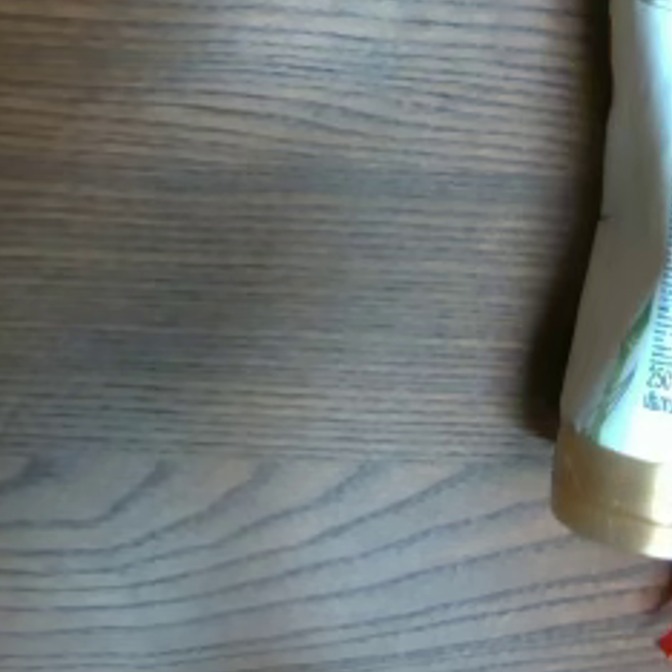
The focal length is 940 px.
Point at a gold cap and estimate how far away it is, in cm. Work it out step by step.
Position in the image: (653, 506)
Endpoints: (632, 550), (650, 462)
Size in the image = √((650 - 632)² + (550 - 462)²) = 90 px
Physical size ≈ 2.4 cm
Distance = focal length × physical size / size in the image = 940 × 2.4 / 90 = 25.1 cm
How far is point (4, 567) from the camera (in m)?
0.29
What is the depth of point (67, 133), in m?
0.26
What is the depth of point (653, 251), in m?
0.23
